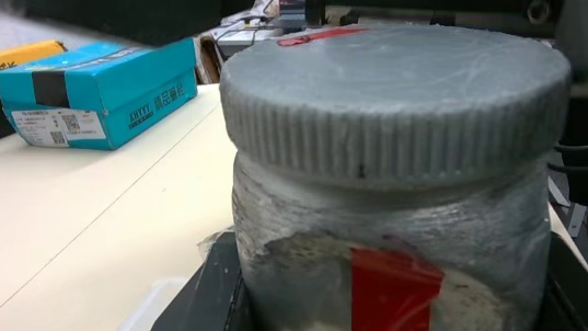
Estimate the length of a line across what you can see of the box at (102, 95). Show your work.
Real span ≈ 29.0 cm
Edge pixels: (2, 100), (196, 91)
Span in pixels = √((196 − 2)² + (100 − 91)²) = 194 px
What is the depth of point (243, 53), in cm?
7.2
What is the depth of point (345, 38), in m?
0.088
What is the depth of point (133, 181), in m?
0.498
